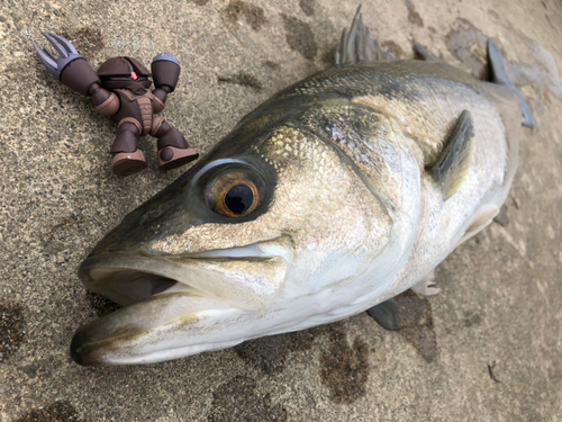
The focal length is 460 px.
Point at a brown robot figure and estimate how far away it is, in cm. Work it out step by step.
Pixel: (125, 101)
Opposite edges: (43, 33), (190, 161)
Apparent span = sqrt((190 - 43)^2 + (161 - 33)^2) = 195 px
Actual span ≈ 12.9 cm
Distance from the camera = focal length * actual span / apparent span = 460 * 12.9 / 195 = 30.4 cm
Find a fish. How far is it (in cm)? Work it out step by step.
Pixel: (309, 207)
Opposite edges: (73, 342), (518, 92)
Apparent span = sqrt((518 - 73)^2 + (342 - 92)^2) = 510 px
Actual span ≈ 28.5 cm
Distance from the camera = focal length * actual span / apparent span = 460 * 28.5 / 510 = 25.7 cm
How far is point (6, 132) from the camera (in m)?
0.298
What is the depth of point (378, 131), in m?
0.289
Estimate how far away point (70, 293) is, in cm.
28.6
